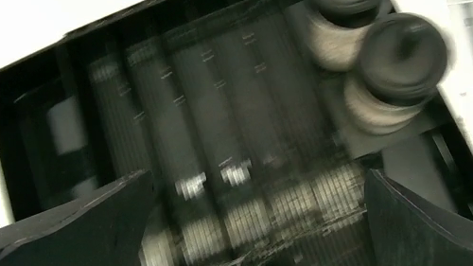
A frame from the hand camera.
[request] how far is the black-capped jar at (396, 76) off the gripper centerline, left or right (mm)? Use a full sentence.
[reply] The lateral offset of the black-capped jar at (396, 76) from the gripper fingertips is 87 mm to the right.
[request] What forward advance puts the fingertips level with the black-capped jar at (396, 76) (mm)? Use a full sentence.
[reply] The approach depth from the fingertips to the black-capped jar at (396, 76) is about 105 mm.
